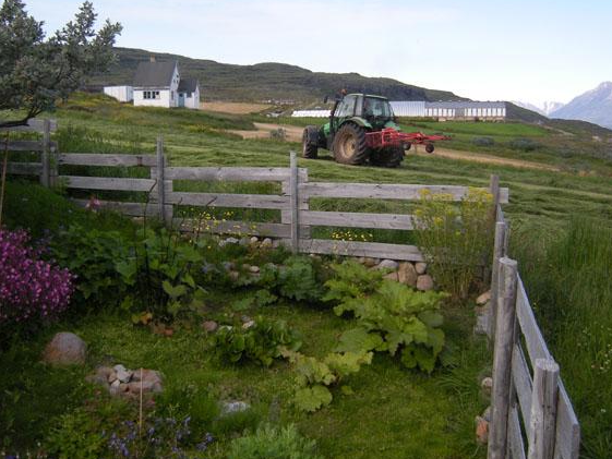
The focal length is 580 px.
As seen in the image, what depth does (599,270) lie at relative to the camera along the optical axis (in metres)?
5.95

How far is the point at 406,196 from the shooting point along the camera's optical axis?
721cm

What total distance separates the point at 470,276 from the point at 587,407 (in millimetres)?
2548

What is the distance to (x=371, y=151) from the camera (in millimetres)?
16251

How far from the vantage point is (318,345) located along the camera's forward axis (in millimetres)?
5496

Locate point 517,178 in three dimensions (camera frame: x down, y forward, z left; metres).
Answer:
(-1.41, 16.10, -5.74)

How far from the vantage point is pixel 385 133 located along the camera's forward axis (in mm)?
15438

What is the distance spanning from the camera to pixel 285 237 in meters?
8.09

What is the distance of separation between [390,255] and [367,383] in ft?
9.26

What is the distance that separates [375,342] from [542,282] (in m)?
1.74

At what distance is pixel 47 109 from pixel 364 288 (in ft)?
11.9

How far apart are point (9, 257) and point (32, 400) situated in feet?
4.17

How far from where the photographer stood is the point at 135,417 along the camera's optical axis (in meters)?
3.70

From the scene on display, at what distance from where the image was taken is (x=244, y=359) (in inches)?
194

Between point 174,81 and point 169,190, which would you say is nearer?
point 169,190

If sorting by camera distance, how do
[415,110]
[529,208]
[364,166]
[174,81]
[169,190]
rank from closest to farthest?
1. [169,190]
2. [529,208]
3. [364,166]
4. [415,110]
5. [174,81]

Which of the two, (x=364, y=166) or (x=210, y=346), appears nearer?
(x=210, y=346)

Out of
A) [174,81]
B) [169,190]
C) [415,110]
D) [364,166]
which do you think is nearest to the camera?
[169,190]

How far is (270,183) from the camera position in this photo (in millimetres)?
11081

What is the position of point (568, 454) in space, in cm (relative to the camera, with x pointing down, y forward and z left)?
(64, 172, -74)

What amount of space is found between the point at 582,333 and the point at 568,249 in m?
2.17

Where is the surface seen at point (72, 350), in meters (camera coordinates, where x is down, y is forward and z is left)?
(0.98, 4.55, 1.88)

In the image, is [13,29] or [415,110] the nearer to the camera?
[13,29]
